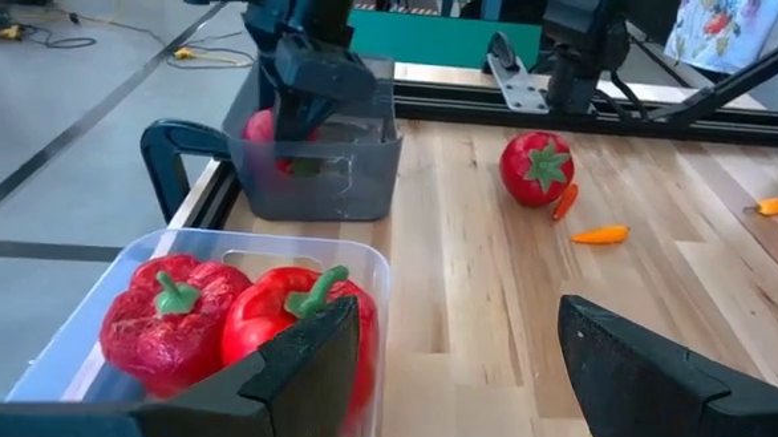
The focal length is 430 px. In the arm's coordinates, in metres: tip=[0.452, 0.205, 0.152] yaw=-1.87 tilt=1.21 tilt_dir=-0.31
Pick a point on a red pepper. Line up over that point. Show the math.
Red pepper: at (163, 320)
Spot straight below the gripper: below the picture
Offset right in the picture ≈ -0.130 m
Offset up in the picture ≈ 0.057 m
Picture right, in the arm's axes = (cos(yaw), sin(yaw)) = (cos(-1.87), sin(-1.87)) = (-0.295, -0.956)
Picture up, in the arm's axes = (-sin(yaw), cos(yaw)) = (0.956, -0.295)
Move = offset right × picture right + offset up × picture up = -0.130 × (-0.295, -0.956) + 0.057 × (0.956, -0.295) = (0.093, 0.107) m
Target = tip + move = (0.452, 0.205) + (0.093, 0.107) = (0.545, 0.312) m
Length of the move = √(0.093² + 0.107²) = 0.142 m
Lined up before moving (within 0.02 m)? 0.142 ≥ 0.02, so no
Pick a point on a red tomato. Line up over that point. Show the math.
Red tomato: at (535, 161)
Spot straight below the gripper: below the picture
Offset right in the picture ≈ 0.090 m
Offset up in the picture ≈ 0.263 m
Picture right, in the arm's axes = (cos(yaw), sin(yaw)) = (cos(-1.87), sin(-1.87)) = (-0.295, -0.956)
Picture up, in the arm's axes = (-sin(yaw), cos(yaw)) = (0.956, -0.295)
Move = offset right × picture right + offset up × picture up = 0.090 × (-0.295, -0.956) + 0.263 × (0.956, -0.295) = (0.225, -0.164) m
Target = tip + move = (0.452, 0.205) + (0.225, -0.164) = (0.677, 0.041) m
Length of the move = √(0.225² + (-0.164)²) = 0.278 m
Lined up before moving (within 0.02 m)? 0.278 ≥ 0.02, so no
